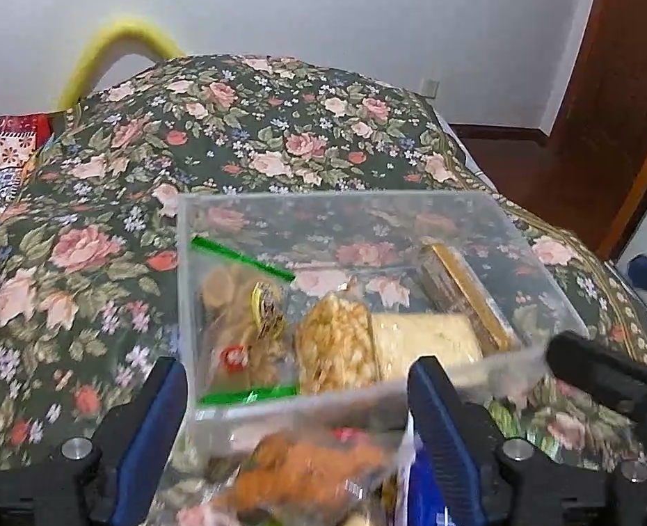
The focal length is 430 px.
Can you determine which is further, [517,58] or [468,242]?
[517,58]

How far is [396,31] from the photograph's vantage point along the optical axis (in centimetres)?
155.6

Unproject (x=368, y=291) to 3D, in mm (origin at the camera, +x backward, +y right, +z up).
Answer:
(-344, 36, -23)

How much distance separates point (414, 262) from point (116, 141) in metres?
0.428

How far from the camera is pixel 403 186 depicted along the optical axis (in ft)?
1.972

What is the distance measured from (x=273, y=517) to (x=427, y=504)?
0.076 metres

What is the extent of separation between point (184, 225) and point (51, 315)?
0.133 metres

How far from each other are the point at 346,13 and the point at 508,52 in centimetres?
89.4

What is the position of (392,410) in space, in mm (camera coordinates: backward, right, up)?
(-227, 39, -82)

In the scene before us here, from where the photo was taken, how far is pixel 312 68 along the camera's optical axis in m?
0.768

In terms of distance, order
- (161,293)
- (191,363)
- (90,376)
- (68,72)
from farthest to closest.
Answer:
1. (68,72)
2. (161,293)
3. (90,376)
4. (191,363)

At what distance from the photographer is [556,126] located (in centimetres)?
203.7

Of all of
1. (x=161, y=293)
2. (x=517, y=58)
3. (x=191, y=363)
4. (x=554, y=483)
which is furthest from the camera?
(x=517, y=58)

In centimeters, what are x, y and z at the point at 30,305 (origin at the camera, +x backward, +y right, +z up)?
(-27.4, -22.5, -3.4)

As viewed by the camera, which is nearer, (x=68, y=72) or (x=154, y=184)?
(x=154, y=184)

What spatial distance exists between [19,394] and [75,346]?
0.058 m

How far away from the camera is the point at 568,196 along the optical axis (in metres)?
1.863

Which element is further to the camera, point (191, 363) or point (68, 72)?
point (68, 72)

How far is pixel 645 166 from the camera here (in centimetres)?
103.8

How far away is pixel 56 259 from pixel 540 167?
225.2cm

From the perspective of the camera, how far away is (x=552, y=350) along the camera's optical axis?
135mm

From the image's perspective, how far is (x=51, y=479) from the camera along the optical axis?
0.200 feet

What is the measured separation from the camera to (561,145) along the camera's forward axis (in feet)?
6.665
